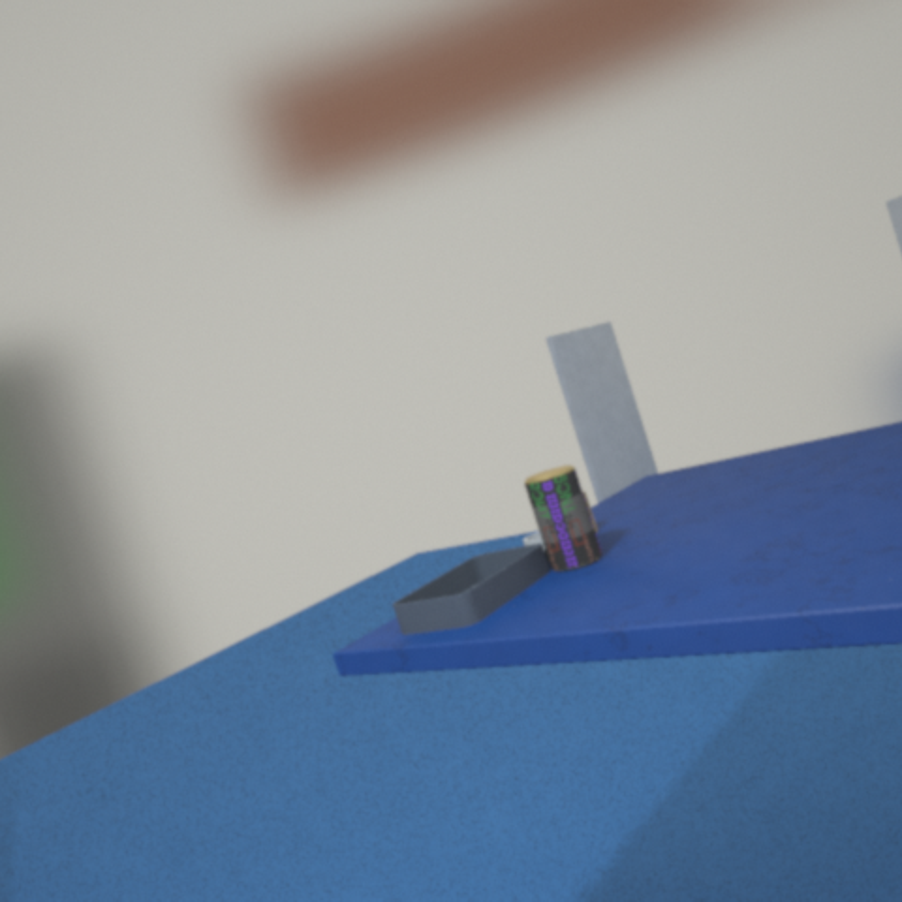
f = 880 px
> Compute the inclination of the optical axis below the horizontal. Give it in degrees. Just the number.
2
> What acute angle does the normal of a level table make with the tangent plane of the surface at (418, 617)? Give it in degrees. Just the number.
0
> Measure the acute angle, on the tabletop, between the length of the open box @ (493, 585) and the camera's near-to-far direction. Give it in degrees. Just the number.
35
